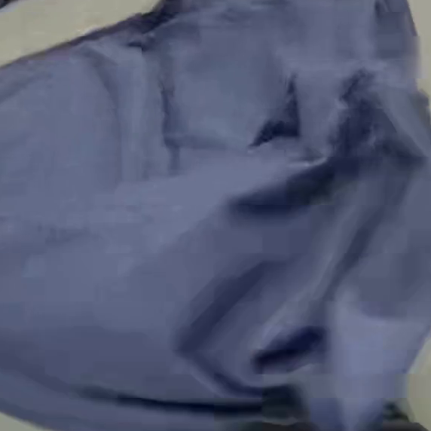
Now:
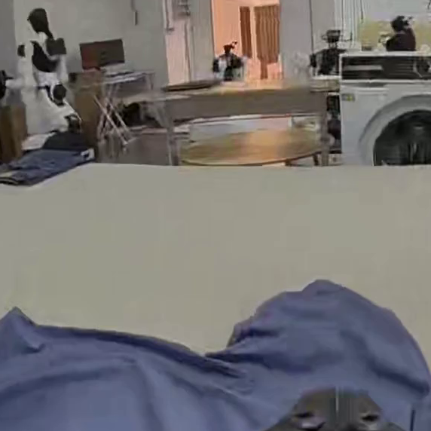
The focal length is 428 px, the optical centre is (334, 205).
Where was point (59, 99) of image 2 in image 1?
out of view
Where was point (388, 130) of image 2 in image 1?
out of view
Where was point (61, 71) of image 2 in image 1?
out of view
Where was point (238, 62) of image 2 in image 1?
out of view
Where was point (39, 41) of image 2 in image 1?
out of view
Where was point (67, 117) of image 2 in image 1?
out of view
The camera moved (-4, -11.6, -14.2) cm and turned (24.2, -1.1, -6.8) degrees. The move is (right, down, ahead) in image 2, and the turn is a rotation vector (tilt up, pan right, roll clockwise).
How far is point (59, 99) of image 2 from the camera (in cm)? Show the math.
In image 1: out of view, so can't triangulate
Depth by eye ≈ 341.9 cm
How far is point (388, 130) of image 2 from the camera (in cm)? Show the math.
In image 1: out of view, so can't triangulate
Depth by eye ≈ 153.4 cm
